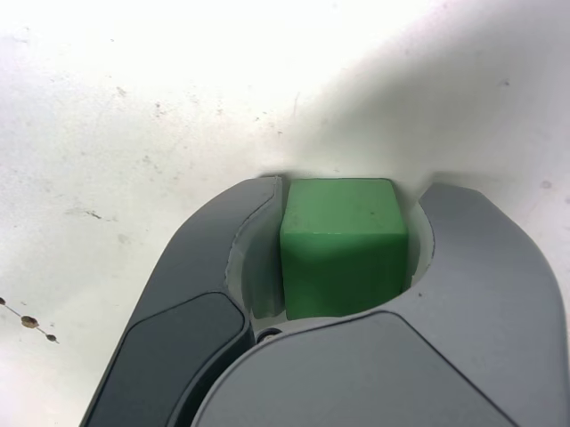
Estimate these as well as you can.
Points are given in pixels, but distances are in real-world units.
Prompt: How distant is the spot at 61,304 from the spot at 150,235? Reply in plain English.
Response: The distance of the spot at 150,235 from the spot at 61,304 is about 0.085 m.

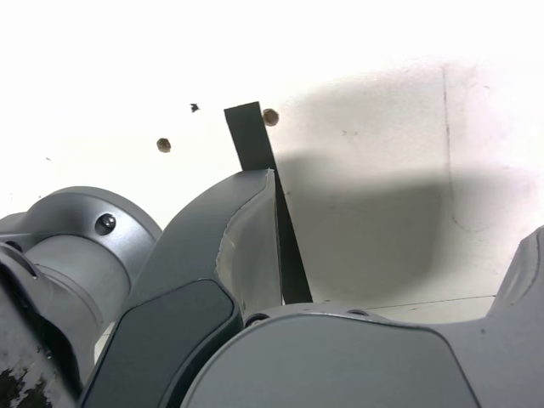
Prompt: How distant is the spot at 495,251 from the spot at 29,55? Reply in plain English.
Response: The distance of the spot at 29,55 from the spot at 495,251 is about 0.287 m.

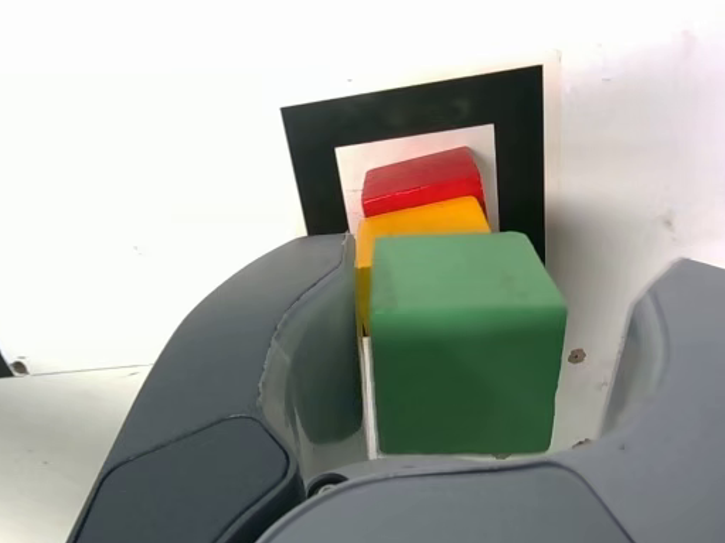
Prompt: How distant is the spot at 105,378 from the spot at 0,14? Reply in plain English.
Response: The distance of the spot at 0,14 from the spot at 105,378 is about 0.167 m.

